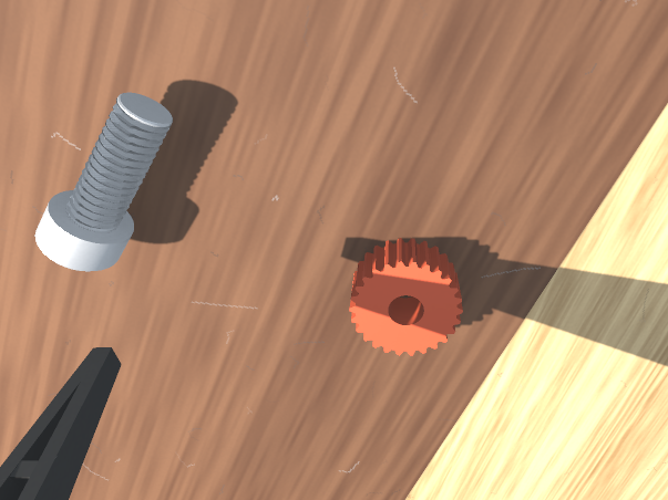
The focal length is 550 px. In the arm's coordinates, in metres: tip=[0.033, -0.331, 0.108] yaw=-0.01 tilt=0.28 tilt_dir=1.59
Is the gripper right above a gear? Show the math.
Gear: at (406, 313)
Where the gripper would land: (398, 272)
Offset right in the picture ~ 0.001 m
Offset up in the picture ~ -0.015 m
Picture right, in the arm's axes = (cos(yaw), sin(yaw)) = (cos(-0.01), sin(-0.01)) = (1.000, -0.010)
Picture up, in the arm's axes = (-sin(yaw), cos(yaw)) = (0.010, 1.000)
Move = offset right * picture right + offset up * picture up = 0.001 * (1.000, -0.010) + (-0.015) * (0.010, 1.000) = (0.001, -0.015) m
Target = tip + move = (0.033, -0.331) + (0.001, -0.015) = (0.034, -0.346) m
Distance to move = sqrt(0.001**2 + (-0.015)**2) = 0.015 m
Lined up (within 0.02 m)? 0.015 < 0.02, so yes
